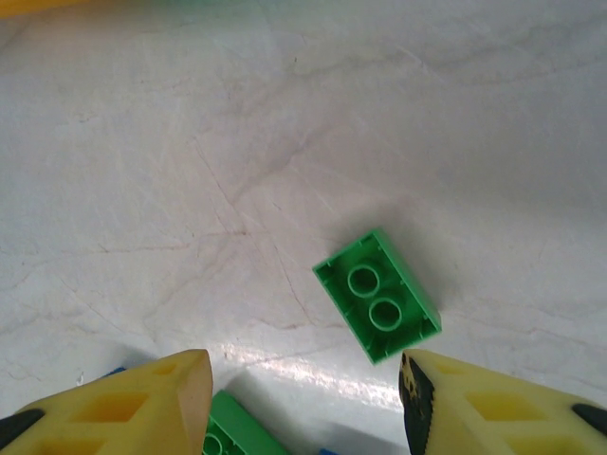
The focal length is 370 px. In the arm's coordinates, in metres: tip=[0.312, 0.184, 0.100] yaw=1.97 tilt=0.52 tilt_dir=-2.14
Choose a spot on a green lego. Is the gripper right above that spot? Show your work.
Green lego: pixel (376, 293)
Spot straight below the gripper: (355, 304)
Offset right in the picture: about 0.009 m
Offset up in the picture: about 0.005 m
Picture right, in the arm's axes = (cos(yaw), sin(yaw)) = (cos(1.97), sin(1.97)) = (-0.389, 0.921)
Picture up, in the arm's axes = (-sin(yaw), cos(yaw)) = (-0.921, -0.389)
Move = offset right * picture right + offset up * picture up = 0.009 * (-0.389, 0.921) + 0.005 * (-0.921, -0.389) = (-0.008, 0.006) m
Target = tip + move = (0.312, 0.184) + (-0.008, 0.006) = (0.304, 0.190) m
Distance to move = sqrt((-0.008)^2 + 0.006^2) = 0.010 m
Lined up (within 0.02 m)? 0.010 < 0.02, so yes
